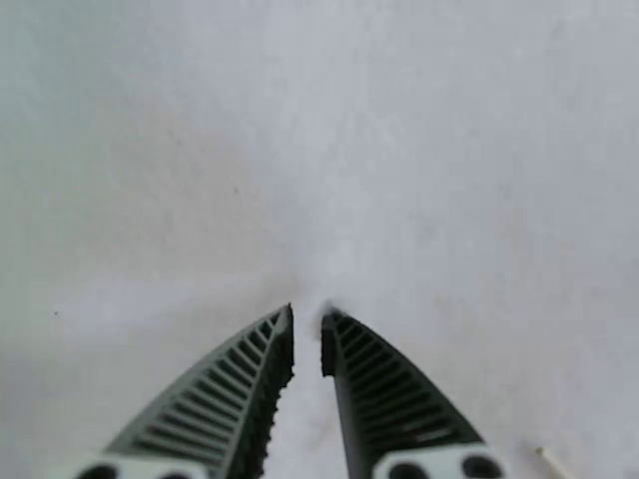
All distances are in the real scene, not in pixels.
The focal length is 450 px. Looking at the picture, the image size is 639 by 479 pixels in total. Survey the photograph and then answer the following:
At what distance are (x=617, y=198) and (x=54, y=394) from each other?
0.228 m

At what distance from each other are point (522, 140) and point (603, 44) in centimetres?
4.7

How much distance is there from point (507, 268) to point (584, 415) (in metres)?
0.069

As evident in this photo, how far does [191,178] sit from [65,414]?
0.103 meters

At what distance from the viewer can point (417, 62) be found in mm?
163

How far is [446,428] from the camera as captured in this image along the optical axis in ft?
0.289

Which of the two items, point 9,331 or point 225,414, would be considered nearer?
point 225,414

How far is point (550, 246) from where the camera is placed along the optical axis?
0.174 m

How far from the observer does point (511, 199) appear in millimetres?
171

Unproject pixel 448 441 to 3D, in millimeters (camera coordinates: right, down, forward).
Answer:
(24, 38, 86)

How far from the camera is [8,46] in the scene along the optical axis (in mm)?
154

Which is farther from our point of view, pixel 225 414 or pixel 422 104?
pixel 422 104

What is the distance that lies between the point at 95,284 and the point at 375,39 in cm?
13.7

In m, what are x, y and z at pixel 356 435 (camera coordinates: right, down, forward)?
(0.007, 0.039, 0.091)

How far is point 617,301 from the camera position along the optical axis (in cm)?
17.8

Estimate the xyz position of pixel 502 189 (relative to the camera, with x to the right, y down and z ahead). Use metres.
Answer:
(0.069, -0.020, 0.170)

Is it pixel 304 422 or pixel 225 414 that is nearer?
pixel 225 414

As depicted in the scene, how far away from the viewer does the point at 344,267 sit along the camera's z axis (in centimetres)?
17.0

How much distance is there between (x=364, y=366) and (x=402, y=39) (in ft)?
0.382

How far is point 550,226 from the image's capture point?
0.173m

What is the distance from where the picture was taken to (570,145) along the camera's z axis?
0.557 feet
